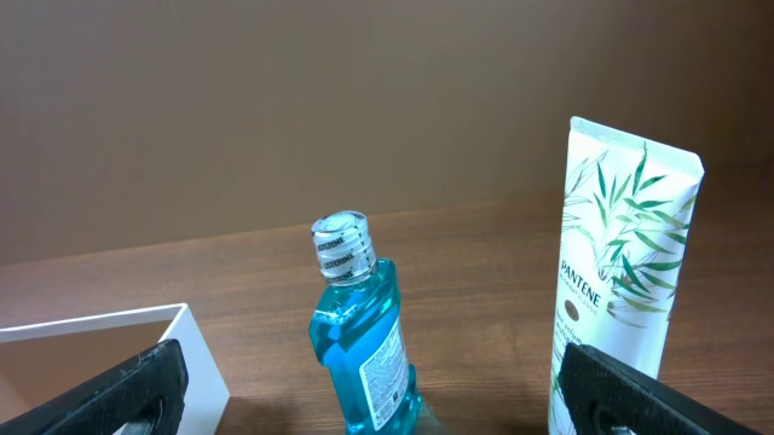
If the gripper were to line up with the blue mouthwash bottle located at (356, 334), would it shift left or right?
Confirmed: left.

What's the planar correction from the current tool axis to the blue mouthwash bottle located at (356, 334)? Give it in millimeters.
To center the blue mouthwash bottle located at (356, 334) on the tool axis, the gripper moves 15 mm to the left and 73 mm down.

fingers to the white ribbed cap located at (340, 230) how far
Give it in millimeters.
Around 116 mm to the white ribbed cap located at (340, 230).

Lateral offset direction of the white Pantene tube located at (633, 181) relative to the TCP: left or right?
right

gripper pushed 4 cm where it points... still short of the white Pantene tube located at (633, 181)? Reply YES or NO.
YES

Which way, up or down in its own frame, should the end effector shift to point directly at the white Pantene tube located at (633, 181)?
In the gripper's own frame, pointing straight at the white Pantene tube located at (633, 181) requires the gripper to move up.

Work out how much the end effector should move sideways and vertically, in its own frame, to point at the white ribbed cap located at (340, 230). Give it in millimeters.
The sideways and vertical offset from the gripper's axis to the white ribbed cap located at (340, 230) is 23 mm to the left and 21 mm down.

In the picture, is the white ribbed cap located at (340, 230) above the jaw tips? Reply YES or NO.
YES.

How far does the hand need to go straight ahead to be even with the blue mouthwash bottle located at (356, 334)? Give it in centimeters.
9.3 cm.

